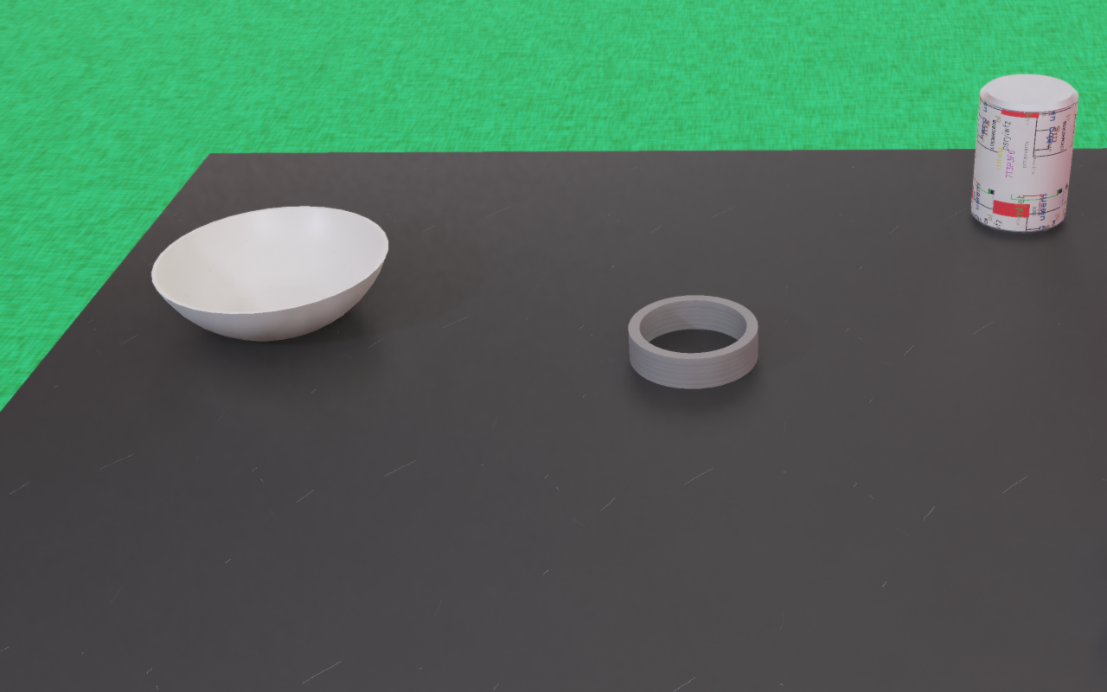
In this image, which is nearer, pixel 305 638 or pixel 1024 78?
pixel 305 638

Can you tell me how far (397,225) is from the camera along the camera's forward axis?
1331 millimetres

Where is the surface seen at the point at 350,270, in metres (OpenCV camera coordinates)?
(-0.160, -0.060, 1.225)

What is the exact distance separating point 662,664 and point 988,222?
574 mm

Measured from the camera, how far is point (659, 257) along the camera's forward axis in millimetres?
1247

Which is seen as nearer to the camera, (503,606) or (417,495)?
(503,606)

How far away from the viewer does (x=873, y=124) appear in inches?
139.22

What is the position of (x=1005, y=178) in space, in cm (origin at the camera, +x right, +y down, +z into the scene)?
(35.5, -13.1, 122.0)

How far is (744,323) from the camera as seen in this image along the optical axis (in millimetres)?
1108

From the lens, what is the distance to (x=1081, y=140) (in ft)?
11.100

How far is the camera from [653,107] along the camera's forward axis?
12.167 feet

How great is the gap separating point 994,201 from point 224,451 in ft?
2.070

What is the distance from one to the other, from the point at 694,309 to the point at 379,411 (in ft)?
0.798

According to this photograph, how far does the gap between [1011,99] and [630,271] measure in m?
0.322

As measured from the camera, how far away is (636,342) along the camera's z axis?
1.084 meters

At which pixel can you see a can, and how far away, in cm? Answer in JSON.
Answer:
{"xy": [1023, 153], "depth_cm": 120.4}

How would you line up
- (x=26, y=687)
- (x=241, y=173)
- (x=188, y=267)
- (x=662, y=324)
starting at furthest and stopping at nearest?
(x=241, y=173) → (x=188, y=267) → (x=662, y=324) → (x=26, y=687)

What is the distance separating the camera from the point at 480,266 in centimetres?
125.3
